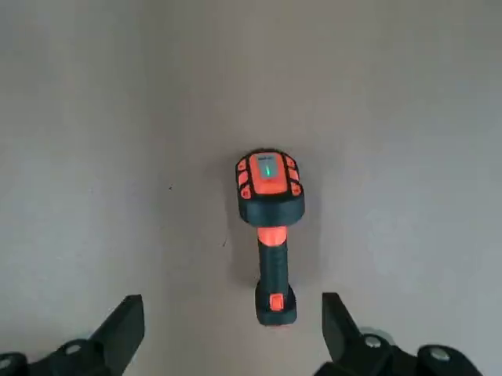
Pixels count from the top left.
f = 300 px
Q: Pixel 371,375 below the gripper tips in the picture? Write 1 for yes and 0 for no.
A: 1.
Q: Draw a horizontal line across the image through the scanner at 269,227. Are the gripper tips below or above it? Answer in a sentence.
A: The gripper tips appear below the scanner at 269,227 in the image.
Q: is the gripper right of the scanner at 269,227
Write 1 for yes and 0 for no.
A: 0
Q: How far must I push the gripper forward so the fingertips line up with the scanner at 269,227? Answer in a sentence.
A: The remaining forward travel before the fingers are even with the scanner at 269,227 is 15.6 cm.
